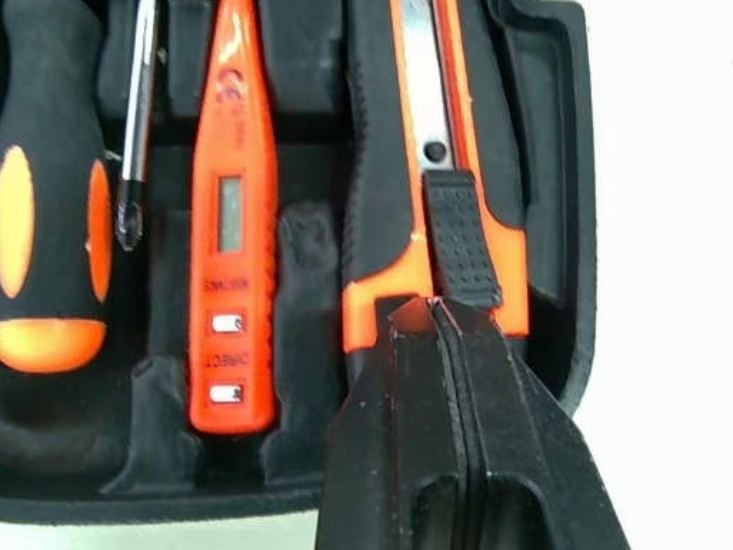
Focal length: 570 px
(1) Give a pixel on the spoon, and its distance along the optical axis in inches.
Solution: The camera can't see the spoon from here.
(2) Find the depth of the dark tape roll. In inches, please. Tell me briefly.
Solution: No dark tape roll in view, so I can't say.
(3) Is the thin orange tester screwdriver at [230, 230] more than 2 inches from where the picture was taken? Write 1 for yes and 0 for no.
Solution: 1
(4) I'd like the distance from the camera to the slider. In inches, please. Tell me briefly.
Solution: From the viewpoint of this photo, the slider is 4.4 inches away.
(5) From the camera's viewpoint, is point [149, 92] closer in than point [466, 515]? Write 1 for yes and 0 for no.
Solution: 0
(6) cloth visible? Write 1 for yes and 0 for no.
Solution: 0
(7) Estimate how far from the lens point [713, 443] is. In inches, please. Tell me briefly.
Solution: Point [713, 443] has a depth from the camera of 5.3 inches.
